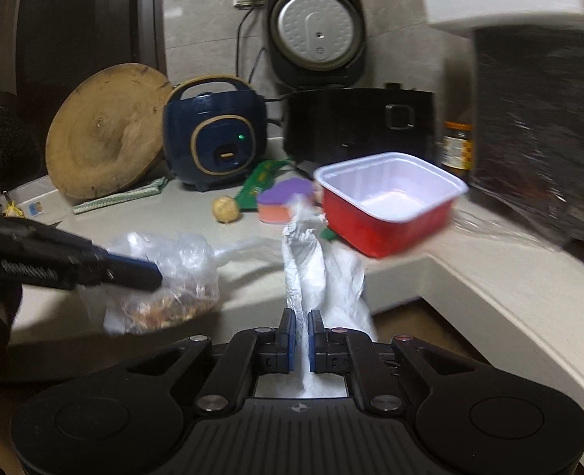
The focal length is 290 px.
which nearer the point at (352,190) or the counter at (493,280) = The counter at (493,280).
the point at (228,366) distance from viewpoint = 7.2 cm.
d(the point at (173,230), the counter at (493,280)) = 41.3 cm.
closest to lens, the point at (418,140) or the point at (63,204) = The point at (418,140).
distance from the point at (63,204) to the point at (136,327) = 74.8 cm.
further back: the point at (136,327) or the point at (393,209) = The point at (393,209).
depth to the point at (173,230) = 41.3 cm.
